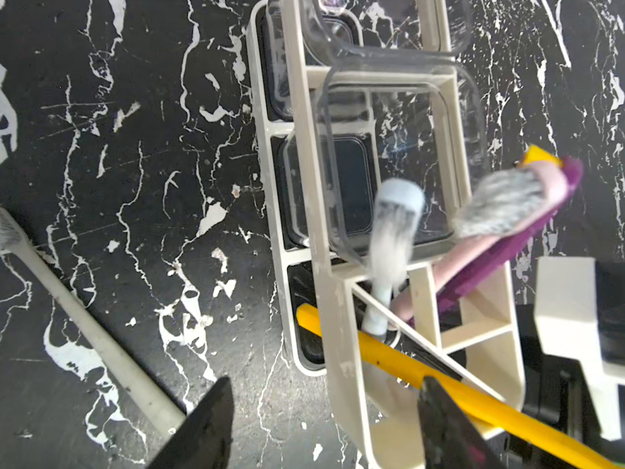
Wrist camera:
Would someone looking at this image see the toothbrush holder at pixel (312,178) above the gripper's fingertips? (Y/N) Y
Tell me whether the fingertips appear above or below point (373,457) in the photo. above
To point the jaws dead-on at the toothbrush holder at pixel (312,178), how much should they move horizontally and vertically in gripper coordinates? 7 mm to the left; 40 mm up
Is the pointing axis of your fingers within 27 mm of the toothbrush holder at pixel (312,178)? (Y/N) N
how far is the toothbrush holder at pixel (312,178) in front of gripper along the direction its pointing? 59 mm
